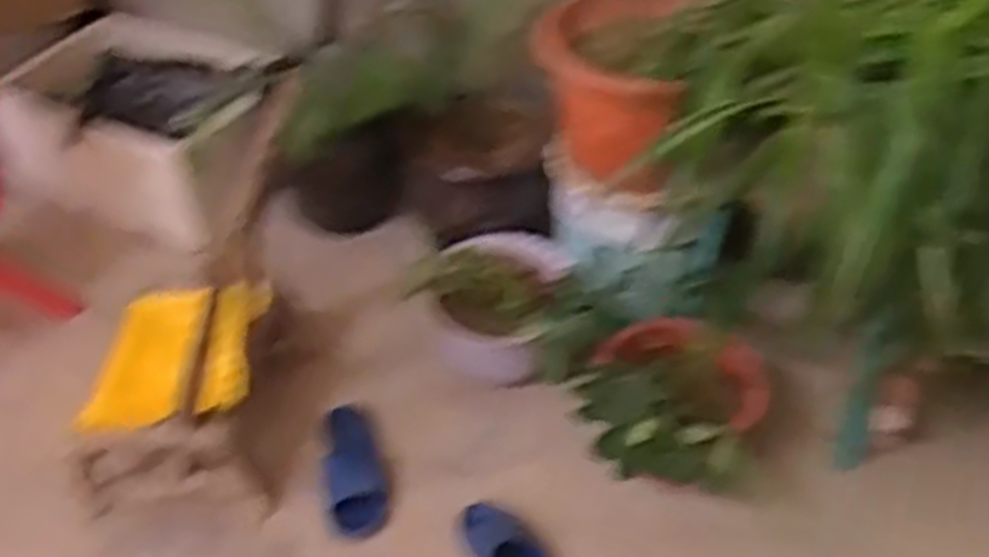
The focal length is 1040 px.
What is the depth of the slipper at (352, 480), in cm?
162.1
